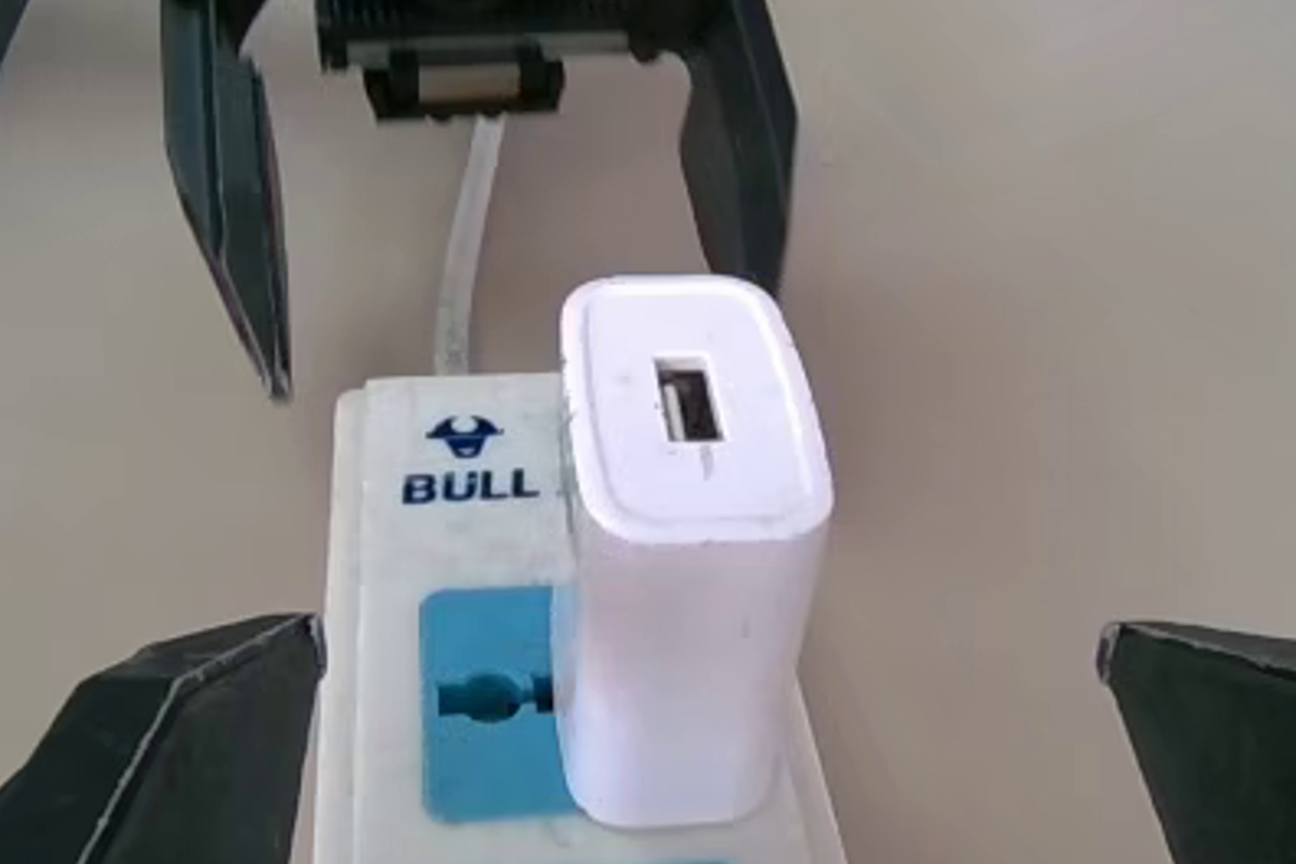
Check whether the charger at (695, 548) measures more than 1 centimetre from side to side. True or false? true
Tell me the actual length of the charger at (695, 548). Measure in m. 0.059 metres
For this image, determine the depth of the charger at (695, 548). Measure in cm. 11.5 centimetres
